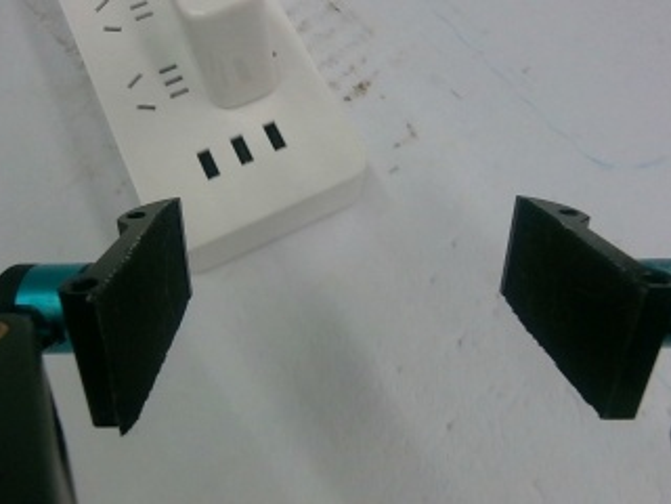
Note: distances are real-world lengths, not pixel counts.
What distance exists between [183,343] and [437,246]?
0.114 metres

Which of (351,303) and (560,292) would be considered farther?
(351,303)

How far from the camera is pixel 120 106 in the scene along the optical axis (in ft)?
0.581

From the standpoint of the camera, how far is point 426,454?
177mm

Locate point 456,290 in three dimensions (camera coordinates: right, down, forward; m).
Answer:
(0.051, 0.016, 0.196)

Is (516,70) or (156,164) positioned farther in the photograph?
(516,70)

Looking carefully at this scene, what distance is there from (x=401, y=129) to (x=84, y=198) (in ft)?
0.484

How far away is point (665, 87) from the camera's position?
23.4cm

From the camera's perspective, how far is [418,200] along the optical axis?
207mm

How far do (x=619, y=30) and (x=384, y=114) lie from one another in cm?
13.5

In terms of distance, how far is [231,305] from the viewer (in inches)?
7.38

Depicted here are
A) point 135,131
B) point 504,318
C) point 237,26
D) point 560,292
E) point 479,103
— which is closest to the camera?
point 560,292

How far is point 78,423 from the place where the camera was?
0.559 feet

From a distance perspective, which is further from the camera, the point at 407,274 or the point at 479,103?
the point at 479,103

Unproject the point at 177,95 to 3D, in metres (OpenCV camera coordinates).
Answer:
(-0.064, -0.063, 0.180)

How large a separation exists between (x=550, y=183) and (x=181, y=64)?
0.171 metres

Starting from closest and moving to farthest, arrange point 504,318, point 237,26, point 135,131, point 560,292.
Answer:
point 560,292
point 237,26
point 135,131
point 504,318

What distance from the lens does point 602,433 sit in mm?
184

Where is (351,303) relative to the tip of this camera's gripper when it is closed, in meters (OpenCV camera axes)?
(0.004, 0.015, 0.079)

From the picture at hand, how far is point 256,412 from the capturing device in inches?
6.95

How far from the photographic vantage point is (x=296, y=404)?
0.179m

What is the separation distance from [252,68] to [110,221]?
9.1cm

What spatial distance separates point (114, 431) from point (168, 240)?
11.2cm

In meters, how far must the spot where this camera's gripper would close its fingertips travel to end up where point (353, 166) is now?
0.074

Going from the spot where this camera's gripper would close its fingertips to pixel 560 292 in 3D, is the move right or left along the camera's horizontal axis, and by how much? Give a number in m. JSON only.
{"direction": "right", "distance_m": 0.043}

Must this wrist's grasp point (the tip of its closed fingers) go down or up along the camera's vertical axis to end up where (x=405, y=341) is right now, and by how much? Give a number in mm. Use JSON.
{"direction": "down", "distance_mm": 30}

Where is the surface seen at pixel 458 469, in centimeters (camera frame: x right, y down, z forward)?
(4.7, 8.3, 17.6)
